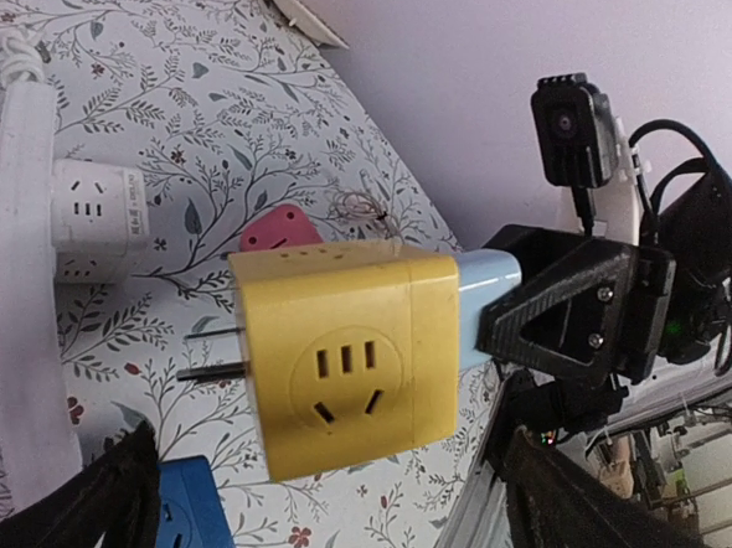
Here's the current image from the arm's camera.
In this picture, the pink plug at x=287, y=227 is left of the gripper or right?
Left, judging by the image.

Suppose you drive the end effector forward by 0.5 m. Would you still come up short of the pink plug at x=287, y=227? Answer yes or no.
No.

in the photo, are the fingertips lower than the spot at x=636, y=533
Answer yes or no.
No.

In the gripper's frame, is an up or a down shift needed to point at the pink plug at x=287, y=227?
You'd move down.

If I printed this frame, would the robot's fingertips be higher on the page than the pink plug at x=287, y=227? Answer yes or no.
No.

